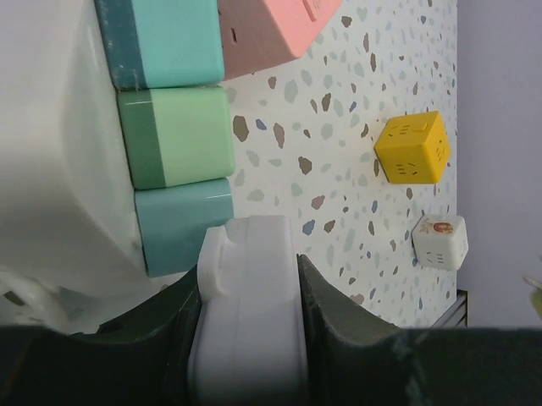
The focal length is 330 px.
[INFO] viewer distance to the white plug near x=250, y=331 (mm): 84
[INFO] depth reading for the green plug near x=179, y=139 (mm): 136
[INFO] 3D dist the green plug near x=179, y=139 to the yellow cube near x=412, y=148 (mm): 287
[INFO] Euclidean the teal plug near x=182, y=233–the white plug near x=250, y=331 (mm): 73
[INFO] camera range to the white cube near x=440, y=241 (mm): 434
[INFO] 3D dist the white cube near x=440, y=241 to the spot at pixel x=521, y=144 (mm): 274
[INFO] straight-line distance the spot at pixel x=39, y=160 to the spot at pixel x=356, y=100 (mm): 331
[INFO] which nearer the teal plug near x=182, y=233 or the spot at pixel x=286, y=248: spot at pixel x=286, y=248
